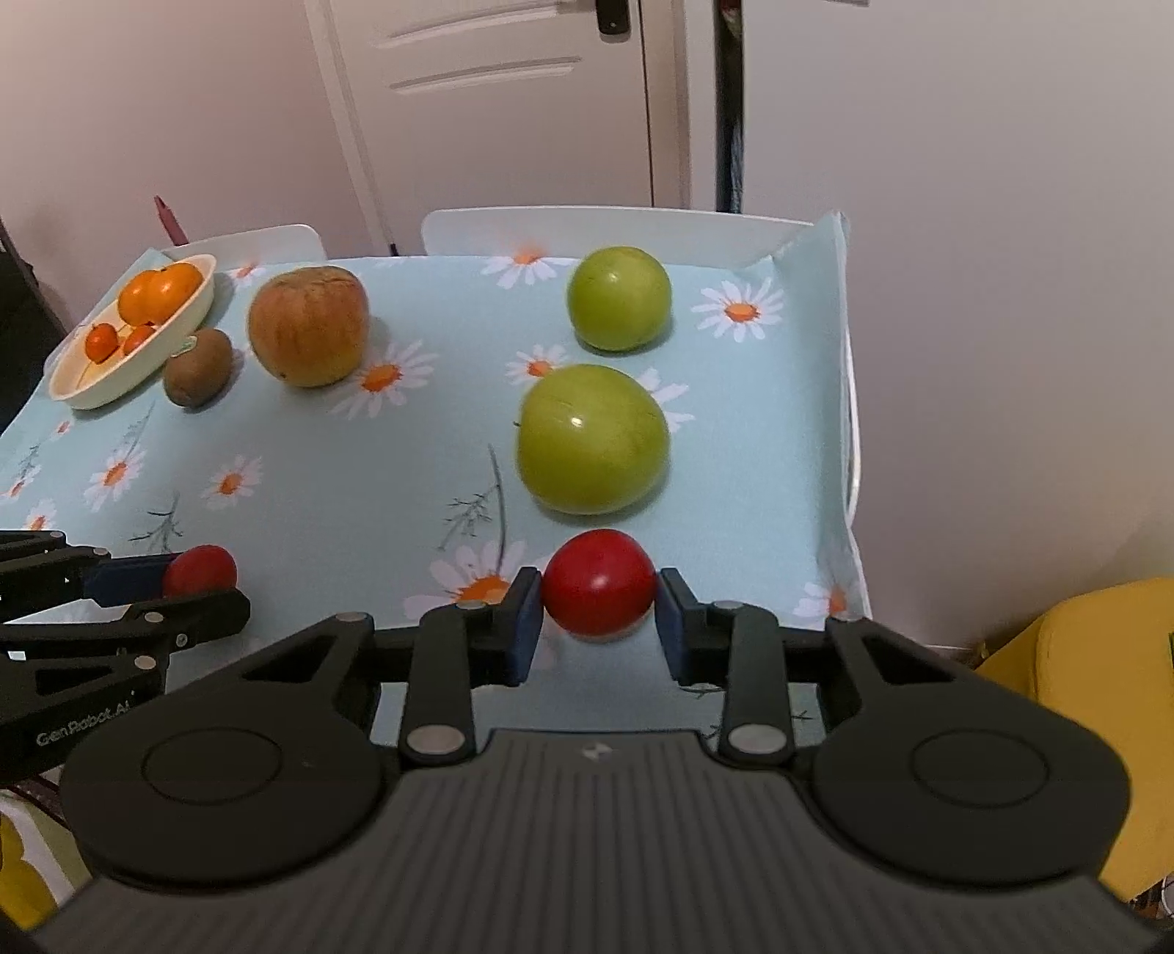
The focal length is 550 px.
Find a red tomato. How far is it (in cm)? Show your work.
Location: (601, 581)
Endpoints: (554, 619), (642, 549)
Span in the image = √((642 − 554)² + (619 − 549)²) = 112 px
Actual span ≈ 3.0 cm
Depth = focal length × actual span / span in the image = 550 × 3.0 / 112 = 14.7 cm
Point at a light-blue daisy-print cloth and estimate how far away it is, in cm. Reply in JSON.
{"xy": [352, 494], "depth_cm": 23.2}
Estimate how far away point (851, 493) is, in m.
0.165
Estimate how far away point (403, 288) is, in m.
0.350
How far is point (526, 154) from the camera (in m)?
1.166
